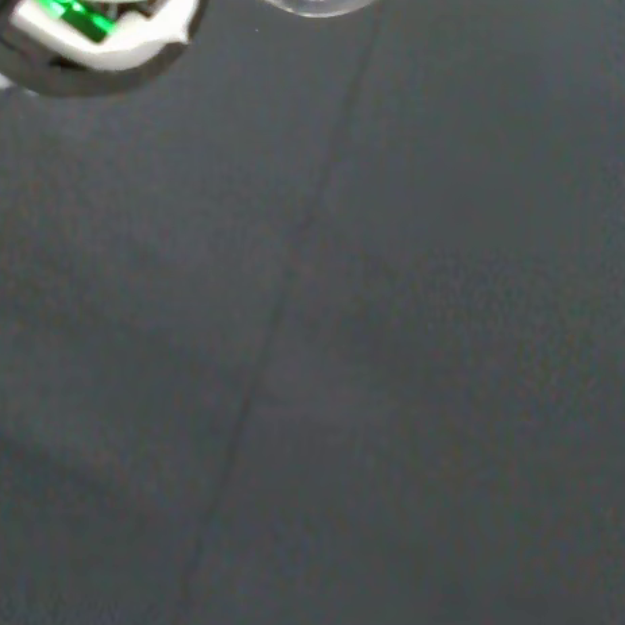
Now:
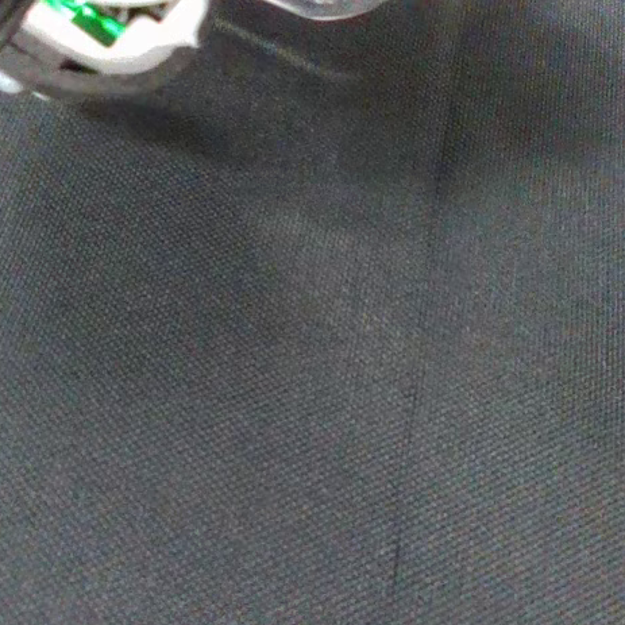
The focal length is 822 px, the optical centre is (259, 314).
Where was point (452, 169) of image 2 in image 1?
[244, 413]
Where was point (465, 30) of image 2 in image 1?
[263, 352]
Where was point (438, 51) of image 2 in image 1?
[250, 360]
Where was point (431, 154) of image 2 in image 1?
[238, 405]
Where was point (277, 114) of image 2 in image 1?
[185, 376]
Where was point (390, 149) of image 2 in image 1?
[224, 400]
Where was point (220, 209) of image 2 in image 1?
[157, 413]
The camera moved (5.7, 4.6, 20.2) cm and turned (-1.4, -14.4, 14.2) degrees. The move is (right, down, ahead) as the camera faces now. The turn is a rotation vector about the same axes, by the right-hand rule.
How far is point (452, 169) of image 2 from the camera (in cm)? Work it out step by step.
Match in image 1: (244, 413)
Lens distortion: small
With the camera's turn undone = (244, 413) rotated by (1.4, 14.4, -14.2) degrees = (475, 370)
Shift in y = 370 − 169 = 201 px
Pixels from centre = 370 − 314 = 56 px
Depth = (focal length × move down − pixels from centre × move ahead) / shift = (822 × 4.6 − 56 × 20.2) / 201 = (3781.2 − 1131.2) / 201 = 2650 / 201 = 13.2 cm
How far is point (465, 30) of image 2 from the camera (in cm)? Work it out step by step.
Match in image 1: (263, 352)
Lens distortion: small
With the camera's turn undone = (263, 352) rotated by (1.4, 14.4, -14.2) degrees = (479, 305)
Shift in y = 305 − 30 = 275 px
Pixels from centre = 305 − 314 = -9 px
Depth = (focal length × move down − pixels from centre × move ahead) / shift = (822 × 4.6 − (-9) × 20.2) / 275 = (3781.2 − (-181.8)) / 275 = 3963 / 275 = 14.4 cm
